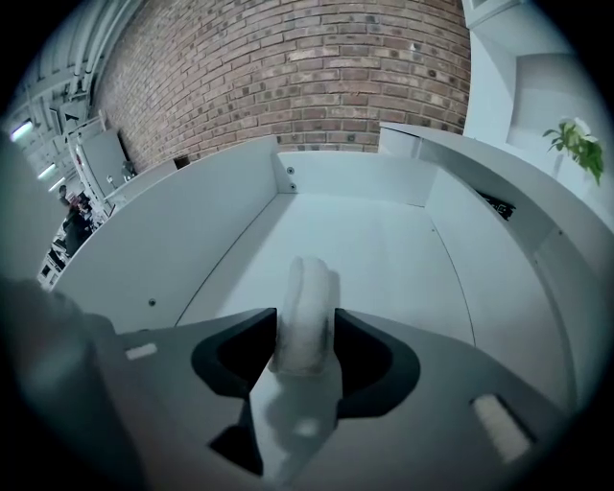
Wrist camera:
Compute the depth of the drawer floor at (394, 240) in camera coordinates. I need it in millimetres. 172 mm
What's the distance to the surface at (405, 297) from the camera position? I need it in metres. 0.117 m
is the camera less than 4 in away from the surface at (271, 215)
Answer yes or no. no
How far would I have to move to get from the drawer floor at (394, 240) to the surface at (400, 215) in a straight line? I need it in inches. 2.6 in
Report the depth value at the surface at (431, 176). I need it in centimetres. 18.5 cm
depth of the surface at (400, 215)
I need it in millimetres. 209 mm
